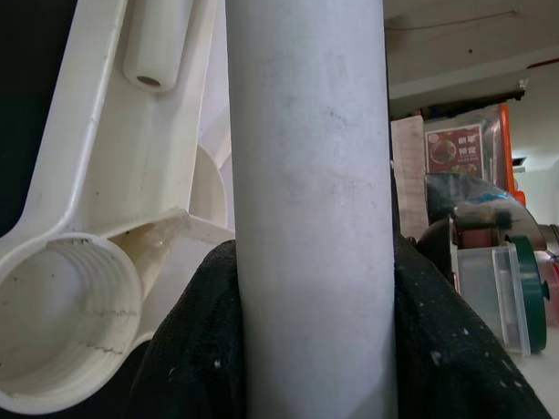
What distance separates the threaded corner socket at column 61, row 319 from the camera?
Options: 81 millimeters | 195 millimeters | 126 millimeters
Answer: 126 millimeters
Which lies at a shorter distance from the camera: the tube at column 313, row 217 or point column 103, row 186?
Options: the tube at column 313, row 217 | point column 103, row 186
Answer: the tube at column 313, row 217
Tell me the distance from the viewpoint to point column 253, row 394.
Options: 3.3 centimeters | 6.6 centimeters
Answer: 6.6 centimeters
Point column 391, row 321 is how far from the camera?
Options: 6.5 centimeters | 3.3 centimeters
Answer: 6.5 centimeters
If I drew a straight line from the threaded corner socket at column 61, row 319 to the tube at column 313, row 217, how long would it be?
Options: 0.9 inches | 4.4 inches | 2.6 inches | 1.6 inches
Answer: 4.4 inches
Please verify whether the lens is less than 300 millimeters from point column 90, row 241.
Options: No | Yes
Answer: Yes
